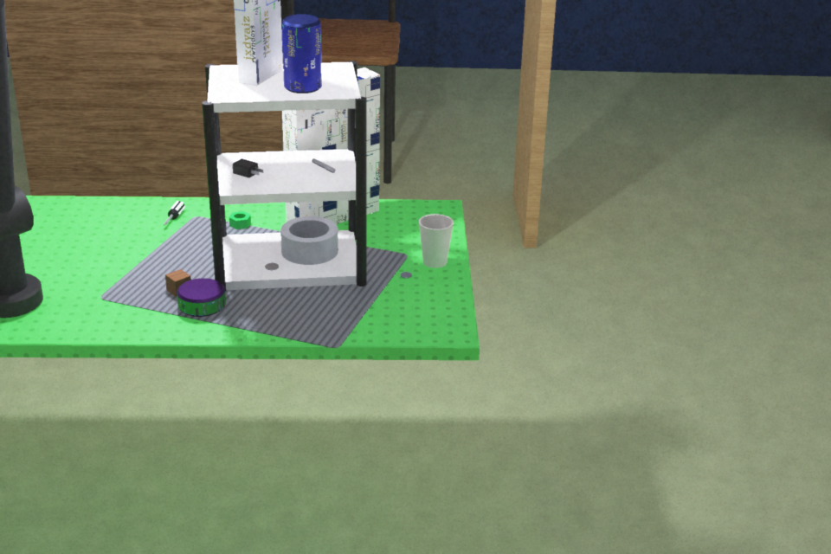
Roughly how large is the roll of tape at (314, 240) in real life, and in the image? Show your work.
Actual size ≈ 10.7 cm
Opposite edges: (280, 240), (338, 240)
Apparent size = 338 − 280 = 58 px
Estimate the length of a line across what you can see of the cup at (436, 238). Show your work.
Actual size ≈ 10.4 cm
Opposite edges: (436, 214), (436, 267)
Apparent size = 267 − 214 = 53 px
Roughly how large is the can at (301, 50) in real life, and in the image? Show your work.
Actual size ≈ 13.2 cm
Opposite edges: (301, 14), (302, 93)
Apparent size = √((302 − 301)² + (93 − 14)²) = 79 px
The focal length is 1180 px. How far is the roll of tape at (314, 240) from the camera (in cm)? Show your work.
Distance from the camera = focal length × actual size / apparent size = 1180 × 10.7 / 58 = 217.7 cm
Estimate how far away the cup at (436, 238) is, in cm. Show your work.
Distance from the camera = focal length × actual size / apparent size = 1180 × 10.4 / 53 = 231.5 cm
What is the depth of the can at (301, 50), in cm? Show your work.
Distance from the camera = focal length × actual size / apparent size = 1180 × 13.2 / 79 = 197.2 cm
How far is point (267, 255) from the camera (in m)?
2.240
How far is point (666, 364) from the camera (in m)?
3.143
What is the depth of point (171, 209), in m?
2.399
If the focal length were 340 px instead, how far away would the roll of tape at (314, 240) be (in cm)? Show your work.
Distance from the camera = focal length × actual size / apparent size = 340 × 10.7 / 58 = 62.7 cm
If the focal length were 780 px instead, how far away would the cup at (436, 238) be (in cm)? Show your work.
Distance from the camera = focal length × actual size / apparent size = 780 × 10.4 / 53 = 153.1 cm
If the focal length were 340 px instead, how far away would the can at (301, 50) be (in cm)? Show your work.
Distance from the camera = focal length × actual size / apparent size = 340 × 13.2 / 79 = 56.8 cm
